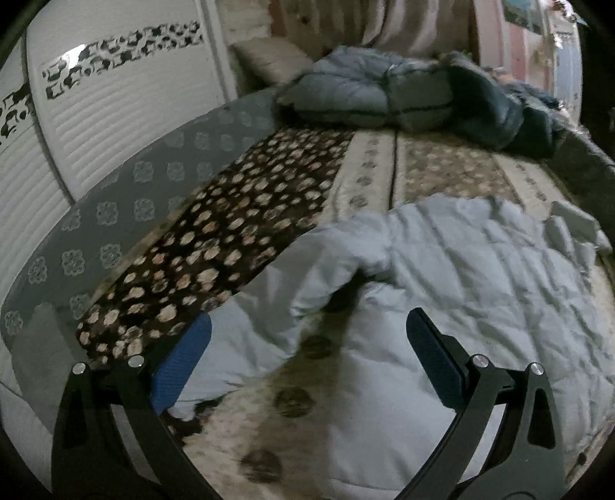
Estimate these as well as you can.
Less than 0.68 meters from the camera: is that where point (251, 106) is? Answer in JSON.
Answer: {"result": false}
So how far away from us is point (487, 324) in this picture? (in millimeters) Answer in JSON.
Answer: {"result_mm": 236}
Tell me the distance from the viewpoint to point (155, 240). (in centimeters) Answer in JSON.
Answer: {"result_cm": 58.6}
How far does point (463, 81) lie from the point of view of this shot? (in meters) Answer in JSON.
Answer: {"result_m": 0.651}
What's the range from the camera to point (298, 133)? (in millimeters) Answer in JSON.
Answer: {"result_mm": 1014}
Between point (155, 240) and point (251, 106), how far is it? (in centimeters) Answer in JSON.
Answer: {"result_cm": 77.6}
